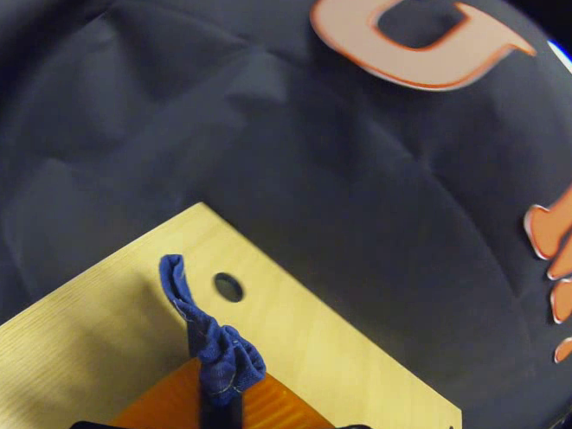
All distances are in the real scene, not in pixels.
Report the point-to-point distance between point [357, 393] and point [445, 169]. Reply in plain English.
0.445 m

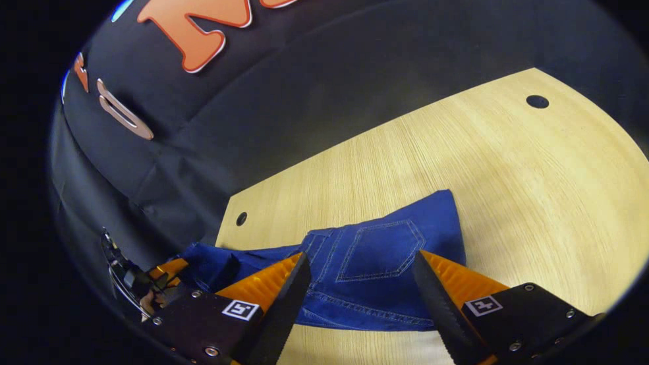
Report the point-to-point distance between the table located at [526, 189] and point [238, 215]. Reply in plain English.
0.712 m

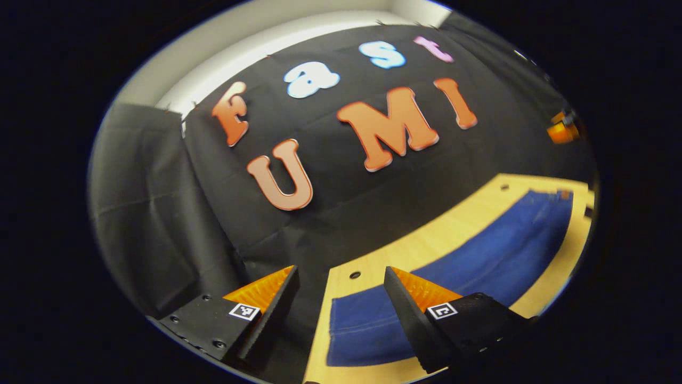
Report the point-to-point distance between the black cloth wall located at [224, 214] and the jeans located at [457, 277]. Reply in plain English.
1.044 m

